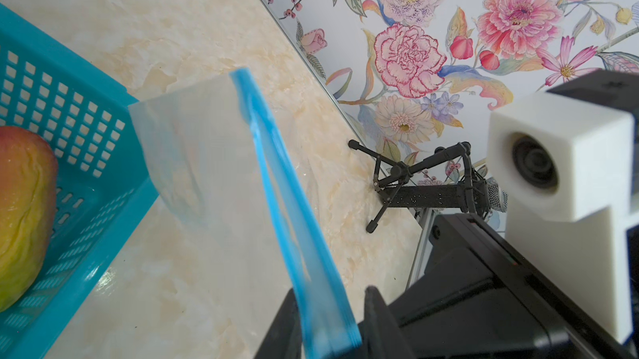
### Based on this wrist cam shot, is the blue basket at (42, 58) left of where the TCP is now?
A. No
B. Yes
B.

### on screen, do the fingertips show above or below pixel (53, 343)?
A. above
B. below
A.

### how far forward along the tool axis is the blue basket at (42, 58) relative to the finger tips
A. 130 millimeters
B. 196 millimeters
A.

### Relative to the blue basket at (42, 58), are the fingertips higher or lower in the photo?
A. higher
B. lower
B.

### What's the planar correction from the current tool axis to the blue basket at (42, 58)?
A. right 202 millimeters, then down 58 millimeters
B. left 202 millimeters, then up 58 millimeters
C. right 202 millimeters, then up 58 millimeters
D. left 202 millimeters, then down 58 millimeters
B.

